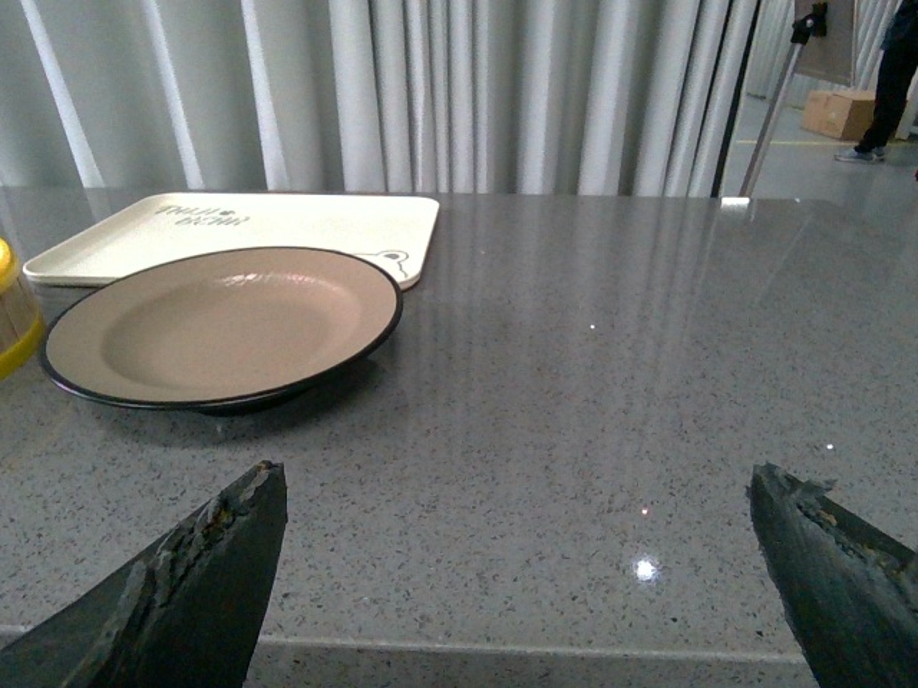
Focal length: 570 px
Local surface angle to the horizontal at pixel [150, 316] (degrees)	32
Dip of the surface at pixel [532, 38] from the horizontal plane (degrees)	87
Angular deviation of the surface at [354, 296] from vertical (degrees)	60
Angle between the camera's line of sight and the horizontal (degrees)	30
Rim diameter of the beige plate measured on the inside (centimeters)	20
